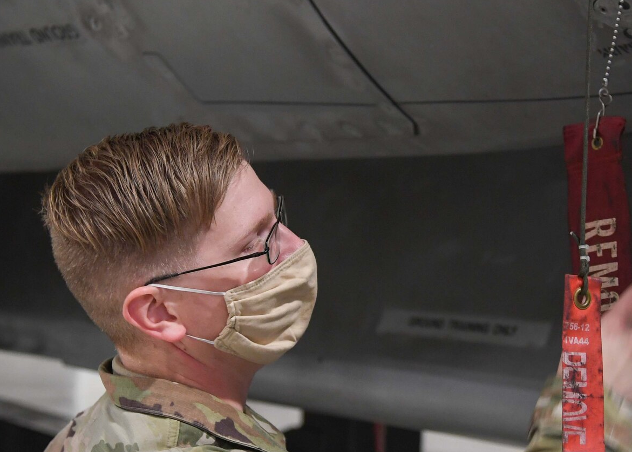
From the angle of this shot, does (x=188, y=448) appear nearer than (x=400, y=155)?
Yes

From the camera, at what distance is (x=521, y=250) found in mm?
2238

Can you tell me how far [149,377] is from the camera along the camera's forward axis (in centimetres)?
110

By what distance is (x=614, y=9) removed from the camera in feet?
4.81

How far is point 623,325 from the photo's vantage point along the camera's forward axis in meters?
1.01

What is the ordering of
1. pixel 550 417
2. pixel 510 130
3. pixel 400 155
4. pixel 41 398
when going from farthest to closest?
pixel 41 398, pixel 400 155, pixel 510 130, pixel 550 417

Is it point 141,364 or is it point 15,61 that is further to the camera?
point 15,61

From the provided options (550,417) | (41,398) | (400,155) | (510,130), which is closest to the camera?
(550,417)

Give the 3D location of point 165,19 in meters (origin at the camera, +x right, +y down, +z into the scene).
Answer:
(-0.32, -0.44, 2.09)

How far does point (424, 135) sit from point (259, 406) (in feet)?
23.5

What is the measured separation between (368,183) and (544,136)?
0.78 metres

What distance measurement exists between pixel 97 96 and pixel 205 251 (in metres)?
1.48

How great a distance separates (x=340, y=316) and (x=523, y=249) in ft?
1.89

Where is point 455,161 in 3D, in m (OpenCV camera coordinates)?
(0.36, -0.17, 2.44)

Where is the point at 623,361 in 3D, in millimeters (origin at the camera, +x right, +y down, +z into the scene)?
(326, 144, 990)

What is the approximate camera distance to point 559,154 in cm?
223

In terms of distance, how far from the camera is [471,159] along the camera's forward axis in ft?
7.91

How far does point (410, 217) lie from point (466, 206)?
0.18 m

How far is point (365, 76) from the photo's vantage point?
1953 mm

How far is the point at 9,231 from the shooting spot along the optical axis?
12.5ft

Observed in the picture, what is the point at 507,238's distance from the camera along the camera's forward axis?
228cm

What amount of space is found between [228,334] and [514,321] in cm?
121
